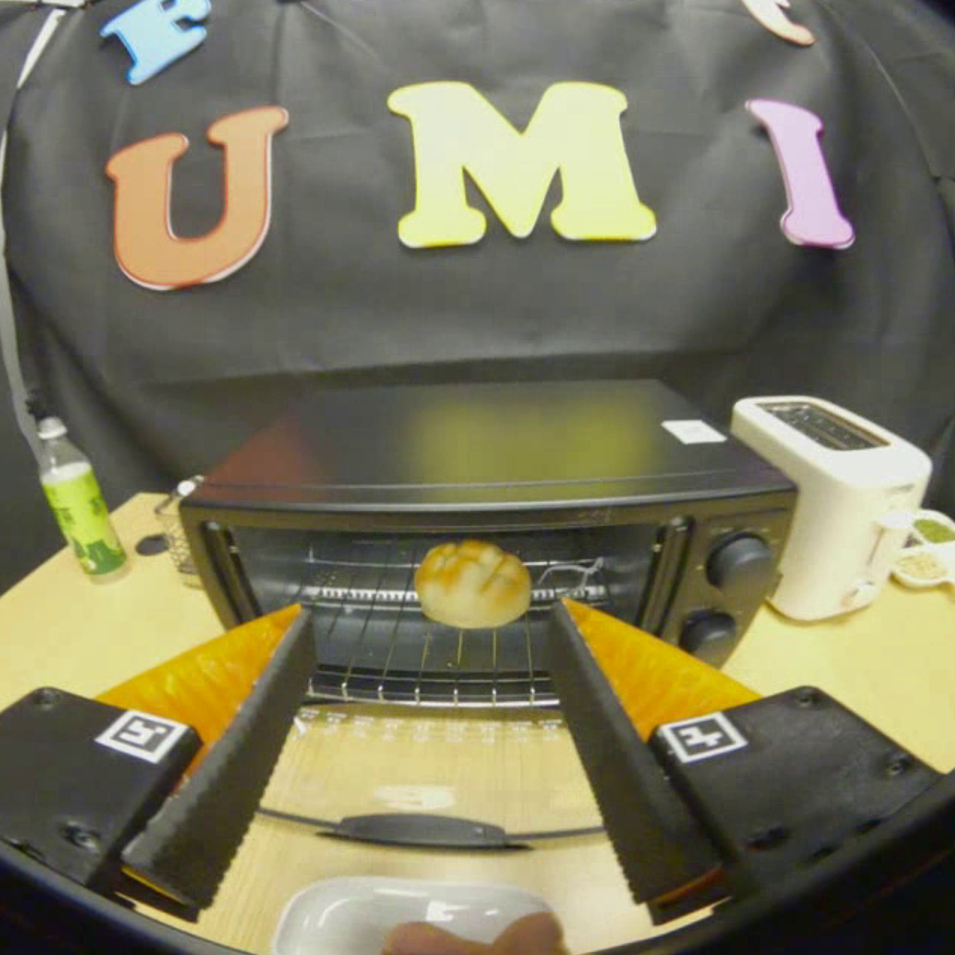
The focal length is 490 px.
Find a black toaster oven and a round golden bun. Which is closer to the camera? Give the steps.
Black toaster oven: at (497, 506), depth ≈ 21.0 cm
Round golden bun: at (472, 584), depth ≈ 27.3 cm
Compare the depths: 21.0 < 27.3
Answer: black toaster oven
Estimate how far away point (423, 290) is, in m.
0.60
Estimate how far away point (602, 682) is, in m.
0.09
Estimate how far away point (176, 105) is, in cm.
52.2
